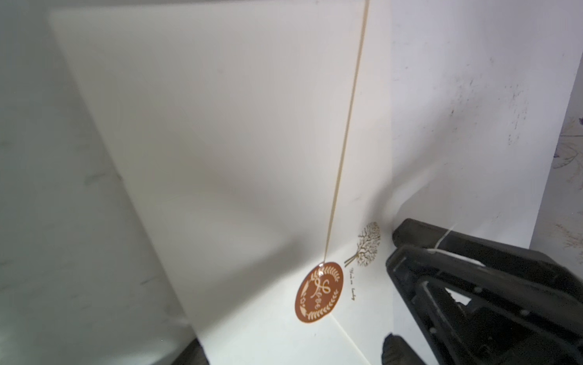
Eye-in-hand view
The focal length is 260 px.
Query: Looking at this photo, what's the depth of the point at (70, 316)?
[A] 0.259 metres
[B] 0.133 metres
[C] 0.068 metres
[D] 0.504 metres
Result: C
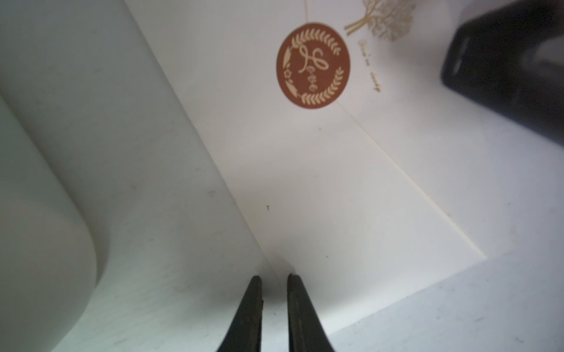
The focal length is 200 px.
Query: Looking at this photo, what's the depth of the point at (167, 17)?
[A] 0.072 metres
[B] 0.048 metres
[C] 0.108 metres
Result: A
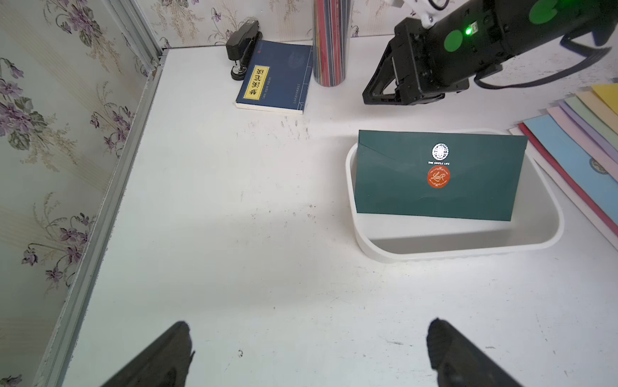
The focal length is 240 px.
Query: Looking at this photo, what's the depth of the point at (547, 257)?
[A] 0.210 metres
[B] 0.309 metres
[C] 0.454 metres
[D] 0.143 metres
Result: B
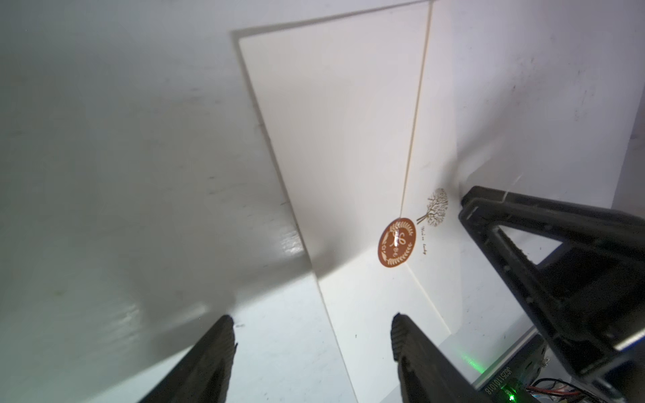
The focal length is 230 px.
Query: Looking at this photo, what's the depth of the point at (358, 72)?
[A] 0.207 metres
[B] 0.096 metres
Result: B
